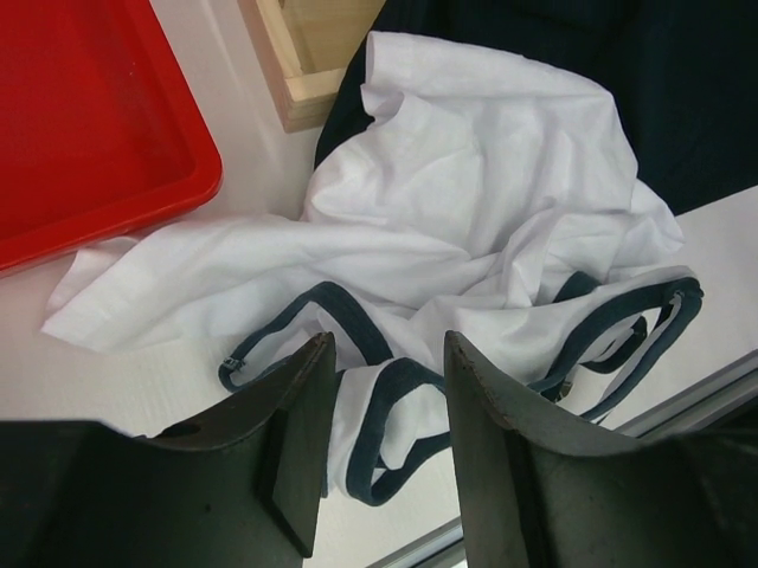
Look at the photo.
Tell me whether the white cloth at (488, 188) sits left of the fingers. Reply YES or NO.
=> NO
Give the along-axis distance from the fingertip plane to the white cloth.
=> approximately 16.6 cm
